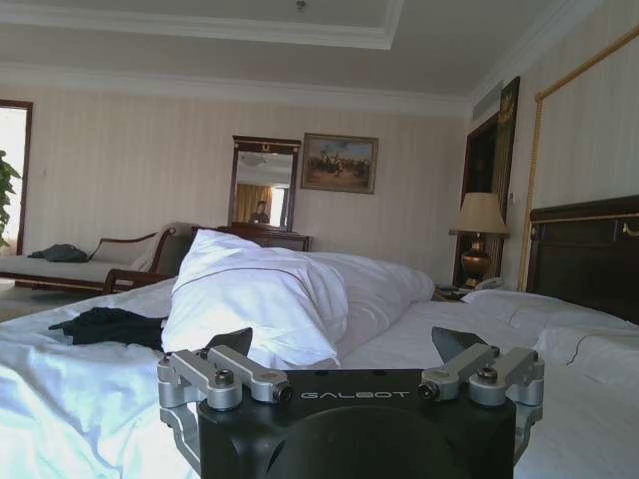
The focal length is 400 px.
> When you look at this photo, can you tell me which of the two, point (600, 379) or point (270, 85), is positioned farther away from the camera that took it?
point (270, 85)
> Seen from the camera, which is farther off, point (298, 44) or point (582, 132)?
point (298, 44)
> From where this photo was taken, how far away is point (512, 98) in meters? Round it. Leave out the unit.
3.0
> Depth reading at point (579, 224) in meters? Round it. Leave out the unit.
2.0
